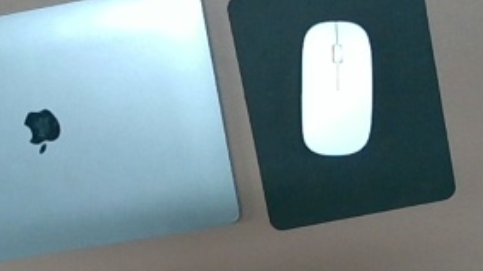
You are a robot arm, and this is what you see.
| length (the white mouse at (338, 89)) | 11.3 centimetres |
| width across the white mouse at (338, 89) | 5.9 centimetres |
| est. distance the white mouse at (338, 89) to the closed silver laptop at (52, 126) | 24.6 centimetres |
